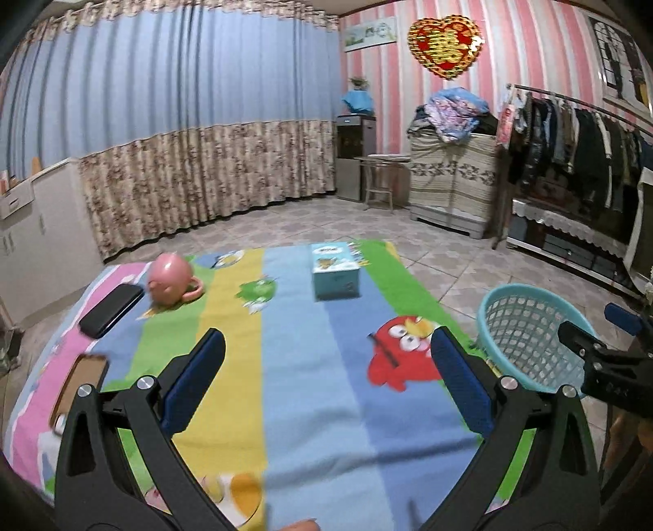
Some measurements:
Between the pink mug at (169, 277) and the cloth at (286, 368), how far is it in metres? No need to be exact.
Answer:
0.24 m
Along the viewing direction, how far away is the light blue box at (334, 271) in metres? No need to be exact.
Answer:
0.38 m
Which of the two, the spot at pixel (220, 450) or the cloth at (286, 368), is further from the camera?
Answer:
The cloth at (286, 368)
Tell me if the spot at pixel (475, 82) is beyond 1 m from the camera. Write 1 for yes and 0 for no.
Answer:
1
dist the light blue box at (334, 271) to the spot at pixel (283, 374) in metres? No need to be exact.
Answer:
0.17 m
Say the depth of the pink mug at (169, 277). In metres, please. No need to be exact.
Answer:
0.35 m
